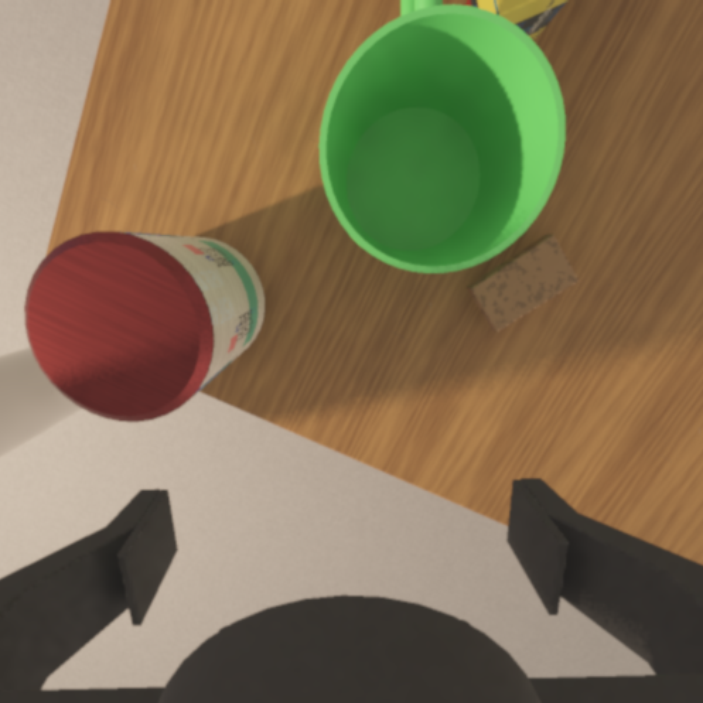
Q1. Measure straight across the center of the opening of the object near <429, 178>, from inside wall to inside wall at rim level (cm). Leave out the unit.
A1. 8.3

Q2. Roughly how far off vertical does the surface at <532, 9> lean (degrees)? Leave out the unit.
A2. 0

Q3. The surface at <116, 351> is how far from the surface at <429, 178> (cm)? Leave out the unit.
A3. 18.1

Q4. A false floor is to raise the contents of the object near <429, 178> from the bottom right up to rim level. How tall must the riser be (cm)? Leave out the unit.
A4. 8.5

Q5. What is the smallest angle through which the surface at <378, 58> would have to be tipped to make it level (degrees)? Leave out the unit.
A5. 89

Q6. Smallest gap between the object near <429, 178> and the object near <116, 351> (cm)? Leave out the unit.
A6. 5.6

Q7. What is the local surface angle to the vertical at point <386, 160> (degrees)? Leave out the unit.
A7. 90

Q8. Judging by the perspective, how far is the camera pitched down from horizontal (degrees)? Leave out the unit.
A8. 78

